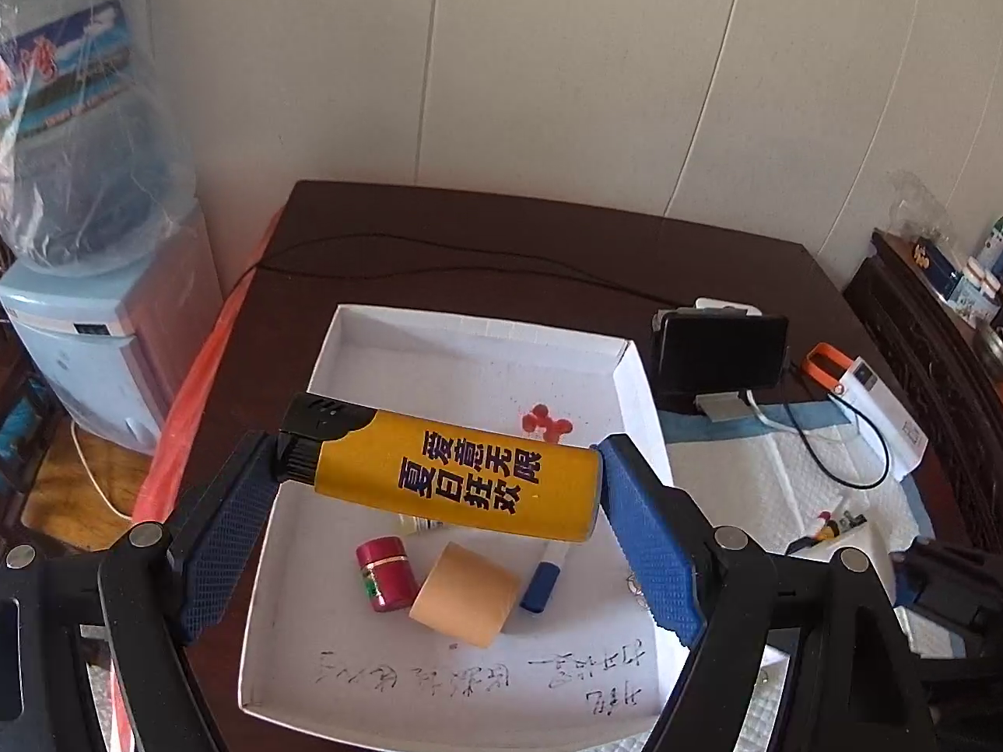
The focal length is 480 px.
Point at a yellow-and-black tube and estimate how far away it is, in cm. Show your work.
Position in the image: (384, 459)
Edges: (429, 518), (448, 425)
Size in the image = √((448 - 429)² + (518 - 425)²) = 95 px
Actual size ≈ 2.1 cm
Distance from the camera = focal length · actual size / size in the image = 480 · 2.1 / 95 = 10.6 cm
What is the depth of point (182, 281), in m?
0.612
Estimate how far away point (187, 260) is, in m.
0.615
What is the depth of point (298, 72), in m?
0.543
